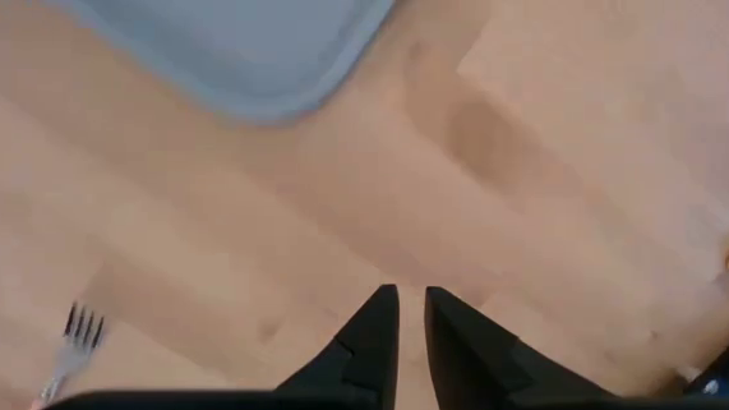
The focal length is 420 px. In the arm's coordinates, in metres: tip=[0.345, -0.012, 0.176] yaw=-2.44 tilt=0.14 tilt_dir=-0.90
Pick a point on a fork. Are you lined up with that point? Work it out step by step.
Fork: pixel (75, 344)
Spot straight below the gripper: (393, 198)
Gap right in the image ≈ -0.236 m
Gap up in the image ≈ -0.110 m
Image right, in the arm's axes = (cos(yaw), sin(yaw)) = (cos(-2.44), sin(-2.44)) = (-0.764, -0.645)
Image up, in the arm's axes = (-sin(yaw), cos(yaw)) = (0.645, -0.764)
Move = gap right · image right + gap up · image up = -0.236 · (-0.764, -0.645) + (-0.110) · (0.645, -0.764) = (0.109, 0.236) m
New position = tip + move = (0.345, -0.012) + (0.109, 0.236) = (0.454, 0.224) m
Length of the move = √(0.109² + 0.236²) = 0.260 m
Lined up (within 0.02 m)? 0.260 ≥ 0.02, so no
